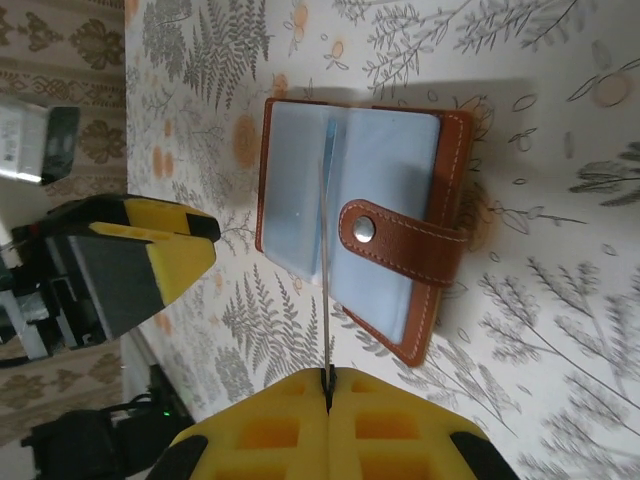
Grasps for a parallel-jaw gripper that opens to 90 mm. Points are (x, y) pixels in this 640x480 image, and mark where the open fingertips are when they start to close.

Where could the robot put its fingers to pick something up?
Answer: [[394, 286], [428, 182]]

